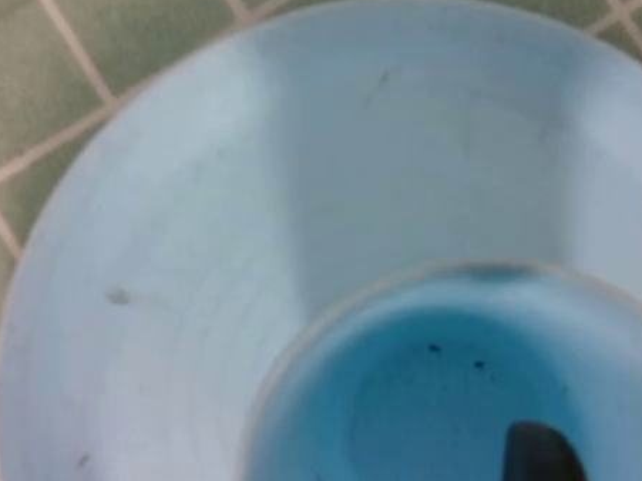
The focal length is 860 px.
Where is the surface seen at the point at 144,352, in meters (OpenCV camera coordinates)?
(-0.047, 0.030, 0.228)

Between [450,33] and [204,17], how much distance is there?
0.068 meters

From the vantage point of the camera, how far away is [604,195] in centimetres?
22.8

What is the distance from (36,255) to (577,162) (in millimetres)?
144

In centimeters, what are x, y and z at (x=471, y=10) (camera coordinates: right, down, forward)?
(3.9, -6.0, 22.4)

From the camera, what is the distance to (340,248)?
23.1 centimetres

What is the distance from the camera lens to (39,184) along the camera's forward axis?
24.0 cm

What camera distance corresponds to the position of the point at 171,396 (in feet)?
0.747

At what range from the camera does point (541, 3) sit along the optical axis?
0.236 m

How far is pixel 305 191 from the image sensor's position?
0.759ft

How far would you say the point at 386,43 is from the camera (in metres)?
0.229

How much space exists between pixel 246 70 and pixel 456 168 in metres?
0.061

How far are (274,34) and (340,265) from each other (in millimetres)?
64

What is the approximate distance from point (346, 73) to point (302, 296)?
0.061m

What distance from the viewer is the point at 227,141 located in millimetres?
231

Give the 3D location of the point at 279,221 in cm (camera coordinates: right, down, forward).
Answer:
(-1.1, -0.5, 23.1)

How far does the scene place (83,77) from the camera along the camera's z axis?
0.242 meters

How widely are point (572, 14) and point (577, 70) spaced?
0.066ft
